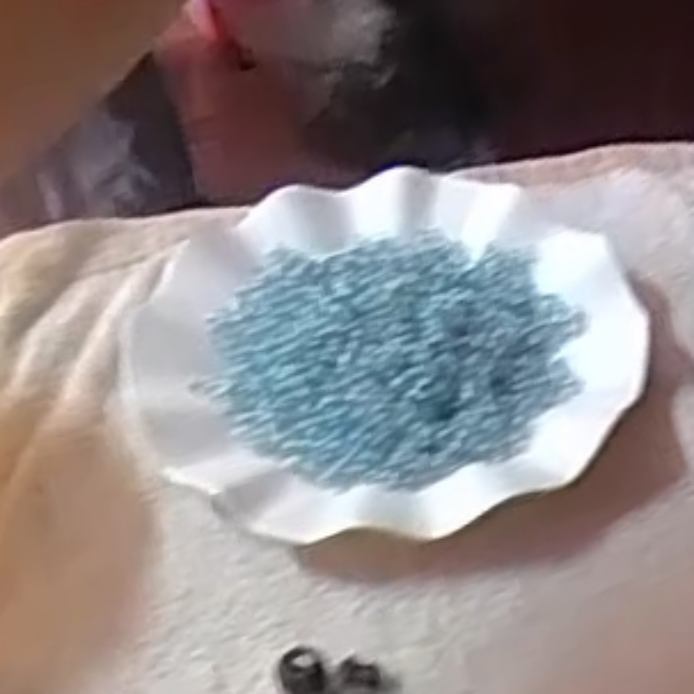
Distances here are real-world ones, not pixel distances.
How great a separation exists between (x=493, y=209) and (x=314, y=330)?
4.00 inches

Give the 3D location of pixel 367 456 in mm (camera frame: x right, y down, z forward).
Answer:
(7, 37, 457)

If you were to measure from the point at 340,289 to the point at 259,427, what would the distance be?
0.06 m

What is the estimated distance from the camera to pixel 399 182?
0.55m

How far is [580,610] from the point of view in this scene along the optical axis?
417 mm

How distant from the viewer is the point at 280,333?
1.610ft

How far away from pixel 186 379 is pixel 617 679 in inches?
7.41

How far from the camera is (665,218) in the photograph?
0.56m

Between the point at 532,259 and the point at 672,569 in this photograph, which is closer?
the point at 672,569

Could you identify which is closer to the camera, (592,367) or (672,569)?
(672,569)

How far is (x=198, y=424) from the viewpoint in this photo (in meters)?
0.48

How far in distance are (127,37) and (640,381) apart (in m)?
0.24

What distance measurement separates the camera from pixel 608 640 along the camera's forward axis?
41.0 cm

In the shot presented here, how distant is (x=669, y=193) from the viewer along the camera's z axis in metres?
0.57

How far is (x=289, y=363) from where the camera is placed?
0.48 meters

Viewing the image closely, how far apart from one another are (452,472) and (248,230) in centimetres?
15.3

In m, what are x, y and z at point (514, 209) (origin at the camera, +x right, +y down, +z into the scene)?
(0.067, -0.055, 0.539)

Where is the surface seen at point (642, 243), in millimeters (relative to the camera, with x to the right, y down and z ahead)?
(121, -42, 549)

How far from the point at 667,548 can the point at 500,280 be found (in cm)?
12.6

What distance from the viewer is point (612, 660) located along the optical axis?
40.5 centimetres
